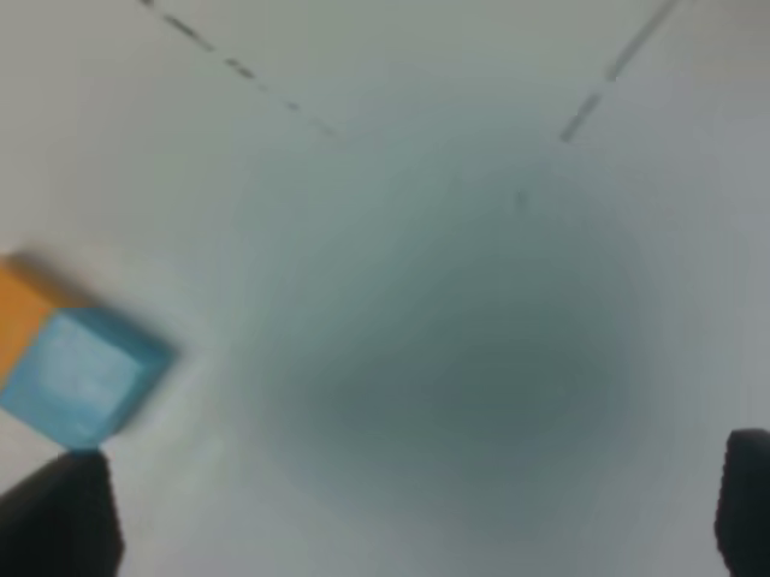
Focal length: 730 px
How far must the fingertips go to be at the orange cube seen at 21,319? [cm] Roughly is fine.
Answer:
The orange cube seen at 21,319 is located 21 centimetres from the end effector's fingertips.
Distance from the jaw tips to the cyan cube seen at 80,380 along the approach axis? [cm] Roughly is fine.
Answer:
The axial distance from the jaws to the cyan cube seen at 80,380 is 15 centimetres.
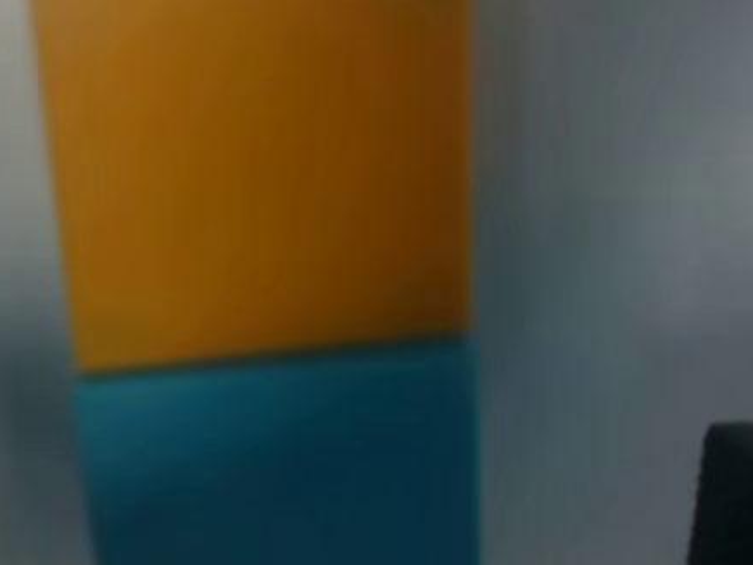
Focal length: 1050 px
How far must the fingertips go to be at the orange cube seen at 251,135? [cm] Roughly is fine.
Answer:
The orange cube seen at 251,135 is located 4 centimetres from the end effector's fingertips.
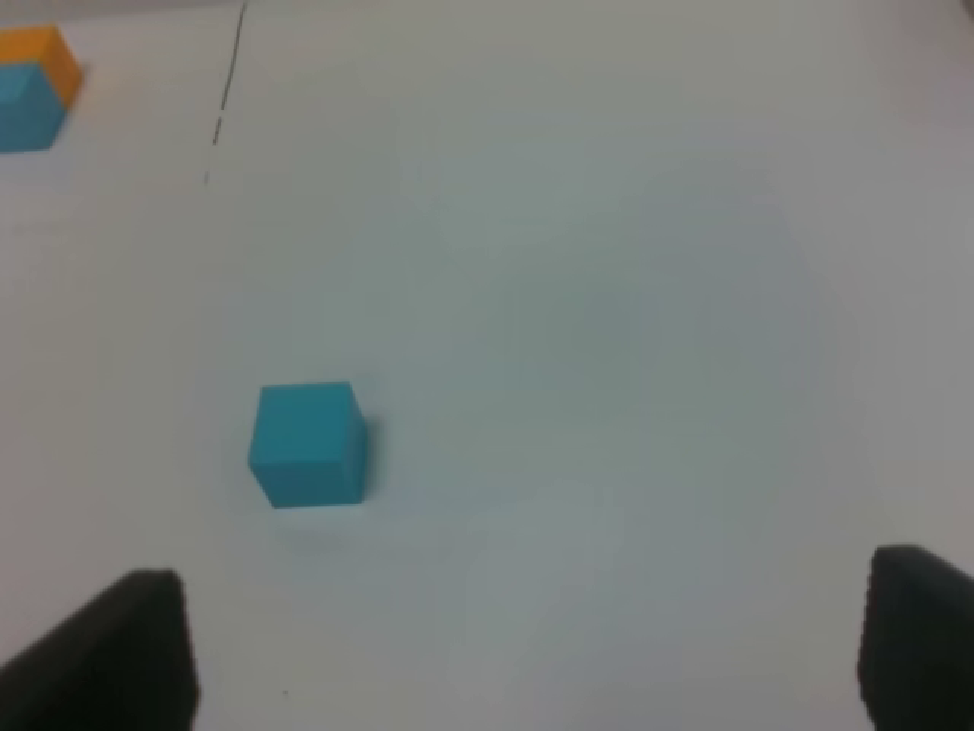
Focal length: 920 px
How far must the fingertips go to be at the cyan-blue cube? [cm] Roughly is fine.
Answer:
The cyan-blue cube is located 28 centimetres from the end effector's fingertips.
